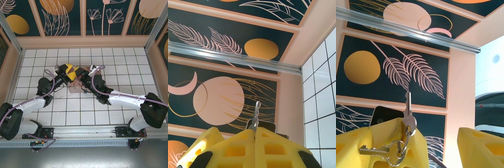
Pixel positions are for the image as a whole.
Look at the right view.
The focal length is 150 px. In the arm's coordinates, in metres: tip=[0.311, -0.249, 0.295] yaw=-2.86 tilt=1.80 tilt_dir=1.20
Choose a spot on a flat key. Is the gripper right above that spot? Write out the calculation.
Flat key: pixel (373, 151)
Spot straight below the gripper: (412, 133)
Offset right in the image ≈ -0.006 m
Offset up in the image ≈ 0.010 m (measured in the arm's xy plane; from this camera angle, the point appears below the landing spot)
Image right, in the arm's axes = (cos(yaw), sin(yaw)) = (cos(-2.86), sin(-2.86)) = (-0.961, -0.278)
Image up, in the arm's axes = (-sin(yaw), cos(yaw)) = (0.278, -0.961)
Move = offset right * image right + offset up * image up = -0.006 * (-0.961, -0.278) + 0.010 * (0.278, -0.961) = (0.009, -0.008) m
New position = tip + move = (0.311, -0.249) + (0.009, -0.008) = (0.320, -0.257) m
Distance to move = sqrt(0.009^2 + (-0.008)^2) = 0.012 m
Lined up (within 0.02 m)? 0.012 < 0.02, so yes
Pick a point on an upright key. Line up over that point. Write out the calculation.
Upright key: pixel (409, 107)
Spot straight below the gripper: (412, 133)
Offset right in the image ≈ -0.003 m
Offset up in the image ≈ -0.018 m (measured in the arm's xy plane; from this camera angle, the point appears above the landing spot)
Image right, in the arm's axes = (cos(yaw), sin(yaw)) = (cos(-2.86), sin(-2.86)) = (-0.961, -0.278)
Image up, in the arm's axes = (-sin(yaw), cos(yaw)) = (0.278, -0.961)
Move = offset right * image right + offset up * image up = -0.003 * (-0.961, -0.278) + (-0.018) * (0.278, -0.961) = (-0.002, 0.018) m
New position = tip + move = (0.311, -0.249) + (-0.002, 0.018) = (0.309, -0.231) m
Distance to move = sqrt((-0.002)^2 + 0.018^2) = 0.018 m
Lined up to begin with (within 0.02 m)? 0.018 < 0.02, so yes
